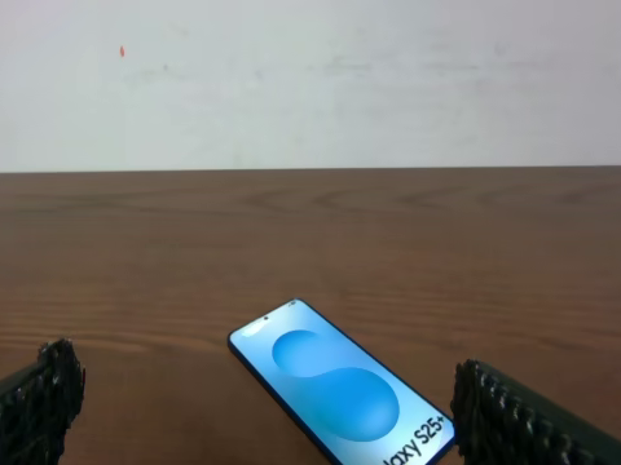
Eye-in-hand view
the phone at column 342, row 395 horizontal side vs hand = right
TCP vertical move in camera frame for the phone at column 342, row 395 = down
